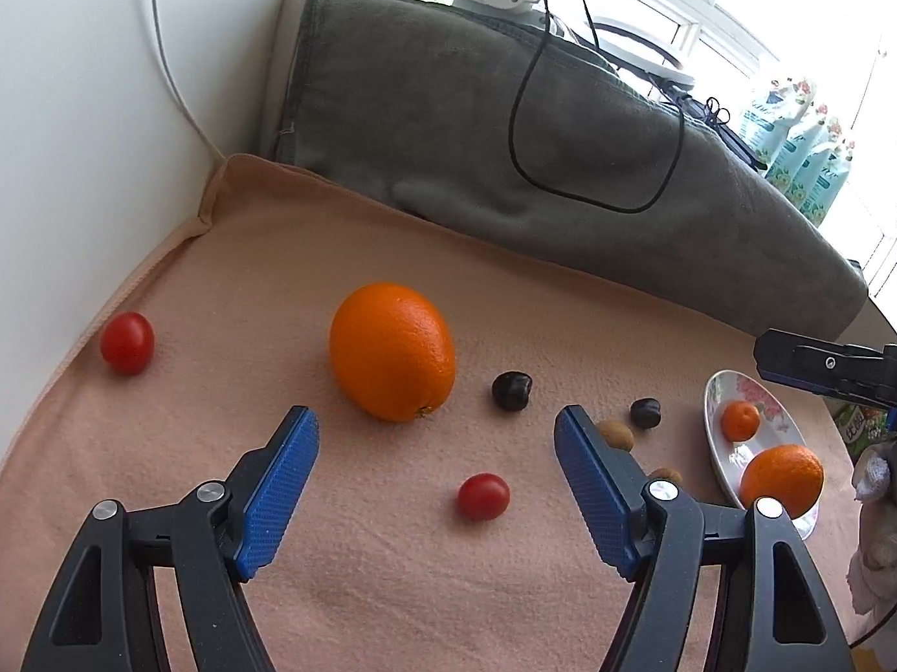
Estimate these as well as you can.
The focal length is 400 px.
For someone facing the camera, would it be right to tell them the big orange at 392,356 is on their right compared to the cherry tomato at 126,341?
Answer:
No.
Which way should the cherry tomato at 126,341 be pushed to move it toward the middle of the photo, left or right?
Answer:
Right.
